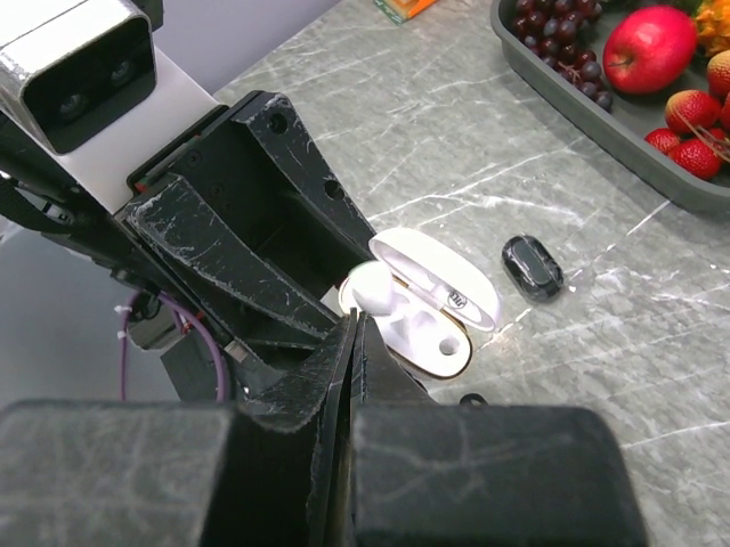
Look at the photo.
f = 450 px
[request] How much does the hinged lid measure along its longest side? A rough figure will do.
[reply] Looks like 5 cm.
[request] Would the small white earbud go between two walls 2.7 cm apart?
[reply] Yes
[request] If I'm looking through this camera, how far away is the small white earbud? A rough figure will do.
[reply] 15 cm or so.
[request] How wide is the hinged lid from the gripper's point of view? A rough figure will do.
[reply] That'd be about 2 cm.
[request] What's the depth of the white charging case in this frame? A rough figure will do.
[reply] Roughly 16 cm from the viewpoint.
